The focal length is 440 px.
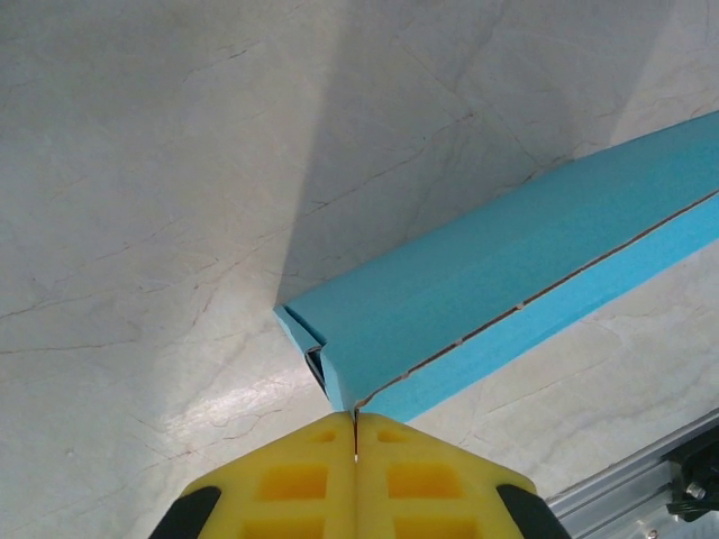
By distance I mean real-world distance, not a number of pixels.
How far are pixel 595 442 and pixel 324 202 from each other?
0.905ft

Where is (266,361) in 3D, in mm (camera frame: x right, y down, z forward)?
(-46, 48, 234)

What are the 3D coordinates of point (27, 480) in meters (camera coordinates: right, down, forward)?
(-0.155, 0.100, 0.208)

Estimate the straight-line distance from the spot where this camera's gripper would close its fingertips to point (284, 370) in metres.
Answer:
0.151

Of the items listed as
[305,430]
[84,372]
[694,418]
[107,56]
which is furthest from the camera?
[694,418]

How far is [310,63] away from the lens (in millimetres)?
211

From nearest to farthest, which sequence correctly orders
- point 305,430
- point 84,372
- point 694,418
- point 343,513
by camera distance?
point 343,513 < point 305,430 < point 84,372 < point 694,418

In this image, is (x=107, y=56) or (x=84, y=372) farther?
(x=84, y=372)

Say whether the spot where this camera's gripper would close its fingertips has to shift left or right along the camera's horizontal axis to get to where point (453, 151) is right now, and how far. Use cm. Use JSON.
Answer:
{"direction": "right", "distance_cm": 5.5}

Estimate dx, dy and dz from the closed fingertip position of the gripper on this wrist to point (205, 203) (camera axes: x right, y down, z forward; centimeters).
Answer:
(-7.1, -6.7, 11.6)

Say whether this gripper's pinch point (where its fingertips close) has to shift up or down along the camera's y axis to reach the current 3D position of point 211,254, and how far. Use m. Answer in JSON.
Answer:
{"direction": "up", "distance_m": 0.043}

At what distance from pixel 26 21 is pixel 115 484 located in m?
0.213

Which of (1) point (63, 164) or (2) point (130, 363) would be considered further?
(2) point (130, 363)

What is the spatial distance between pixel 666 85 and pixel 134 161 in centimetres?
32.1

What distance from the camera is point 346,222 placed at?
23.3 cm

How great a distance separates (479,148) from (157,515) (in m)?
0.266

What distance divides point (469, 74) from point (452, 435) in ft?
0.713

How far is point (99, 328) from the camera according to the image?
8.07 inches

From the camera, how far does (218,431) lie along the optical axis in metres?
0.233

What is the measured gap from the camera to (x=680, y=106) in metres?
0.290

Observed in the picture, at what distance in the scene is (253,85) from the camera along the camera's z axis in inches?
8.09

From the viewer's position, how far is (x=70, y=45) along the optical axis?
18.0 cm

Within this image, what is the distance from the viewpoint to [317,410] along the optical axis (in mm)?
249

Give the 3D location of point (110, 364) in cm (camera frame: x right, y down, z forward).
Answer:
(-11.6, 4.5, 20.9)

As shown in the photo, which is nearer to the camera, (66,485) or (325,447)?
(325,447)

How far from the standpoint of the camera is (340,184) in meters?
0.228

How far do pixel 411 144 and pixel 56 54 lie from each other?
165mm
